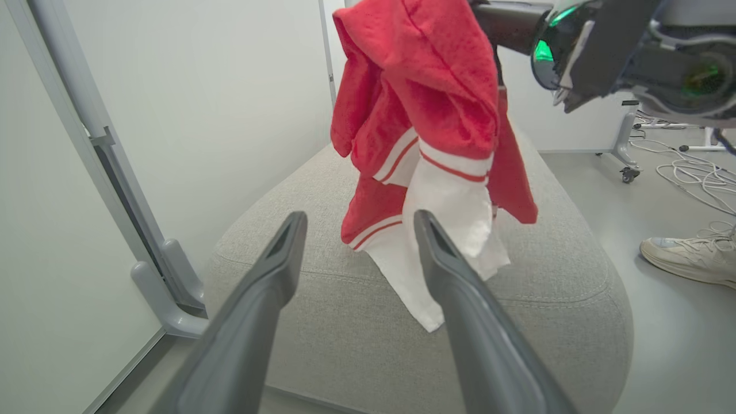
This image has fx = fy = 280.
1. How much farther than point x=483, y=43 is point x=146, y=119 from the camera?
426 millimetres
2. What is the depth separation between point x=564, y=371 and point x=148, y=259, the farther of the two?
310 millimetres
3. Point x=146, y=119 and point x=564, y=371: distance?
774 millimetres
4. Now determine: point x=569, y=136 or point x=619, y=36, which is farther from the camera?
point x=569, y=136
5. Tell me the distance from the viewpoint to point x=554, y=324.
259 millimetres
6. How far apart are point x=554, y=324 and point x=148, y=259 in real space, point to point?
706 millimetres
